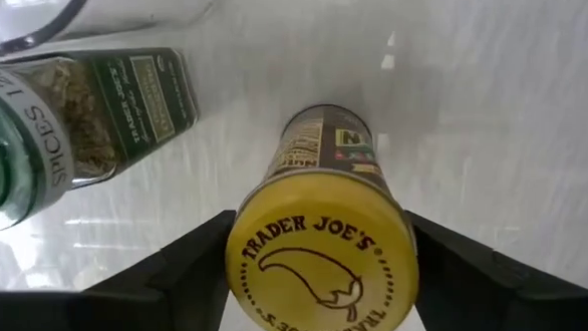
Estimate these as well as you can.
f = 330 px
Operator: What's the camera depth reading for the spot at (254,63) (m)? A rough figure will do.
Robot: 0.17 m.
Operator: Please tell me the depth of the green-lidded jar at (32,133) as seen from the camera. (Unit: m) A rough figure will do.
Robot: 0.08 m.
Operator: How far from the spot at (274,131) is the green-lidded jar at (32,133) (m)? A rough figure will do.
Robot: 0.11 m.
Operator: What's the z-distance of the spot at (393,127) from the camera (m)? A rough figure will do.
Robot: 0.17 m.
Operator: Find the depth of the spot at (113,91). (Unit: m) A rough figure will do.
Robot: 0.11 m.
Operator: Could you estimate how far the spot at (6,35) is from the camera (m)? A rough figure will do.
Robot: 0.17 m.
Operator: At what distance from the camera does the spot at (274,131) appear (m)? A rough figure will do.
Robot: 0.18 m.
